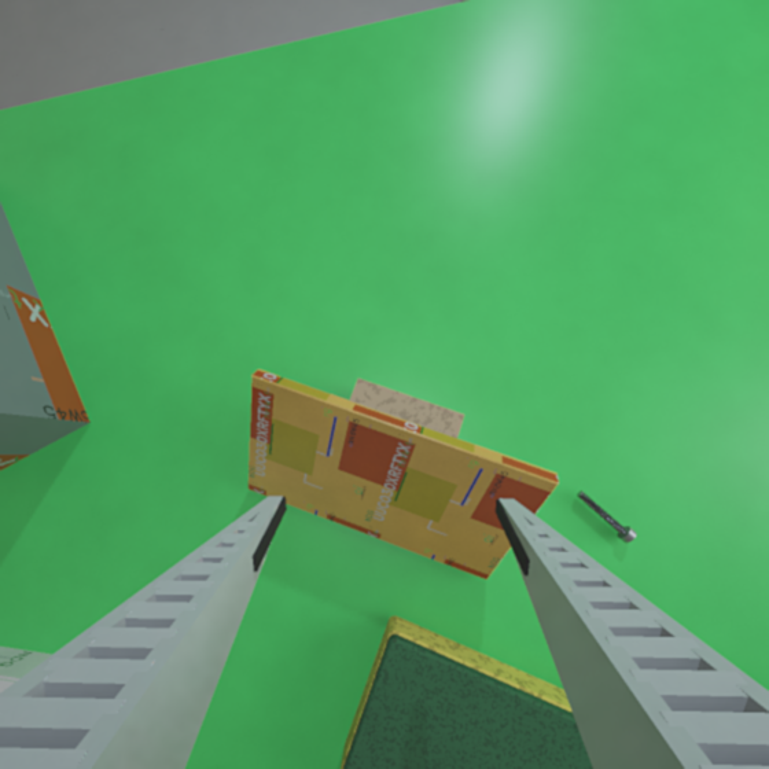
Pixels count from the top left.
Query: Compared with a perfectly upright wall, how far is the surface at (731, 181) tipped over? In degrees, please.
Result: 90
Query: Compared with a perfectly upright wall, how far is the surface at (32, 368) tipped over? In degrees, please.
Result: 0
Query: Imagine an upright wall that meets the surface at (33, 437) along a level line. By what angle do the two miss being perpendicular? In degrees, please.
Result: 90
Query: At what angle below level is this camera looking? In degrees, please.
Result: 79
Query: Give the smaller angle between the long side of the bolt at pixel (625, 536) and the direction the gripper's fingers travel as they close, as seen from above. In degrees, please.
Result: 42
